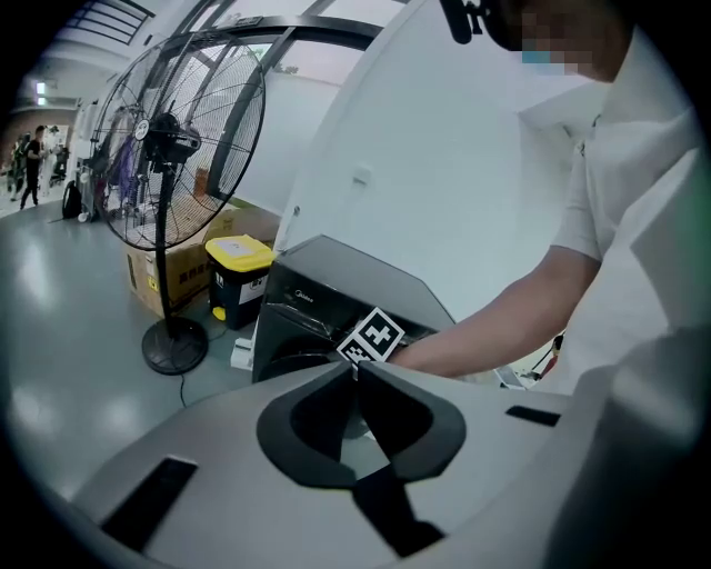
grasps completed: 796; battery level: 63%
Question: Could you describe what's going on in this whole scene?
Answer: A wide-angle view looks past a gripper's dark jaws toward a dark Midea appliance, with a person in a white short-sleeved top reaching in from the right. To the left are a large black standing fan, a cardboard box and a small bin with a yellow lid on a shiny grey floor. More people are visible far off in the background on the left.

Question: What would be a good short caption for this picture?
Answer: Gripper view of a bright indoor workspace

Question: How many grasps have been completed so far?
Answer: 796 grasps have been completed.

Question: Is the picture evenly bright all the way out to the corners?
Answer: No, the middle is bright but the corners fade to black around the wide-angle view.

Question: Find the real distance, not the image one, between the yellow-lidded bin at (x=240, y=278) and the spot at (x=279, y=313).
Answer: Approx. 620 millimeters

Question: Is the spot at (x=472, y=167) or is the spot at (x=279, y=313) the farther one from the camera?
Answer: The spot at (x=472, y=167)

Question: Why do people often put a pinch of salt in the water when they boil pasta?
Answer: The salt seasons the pasta as it cooks, giving it more flavour.

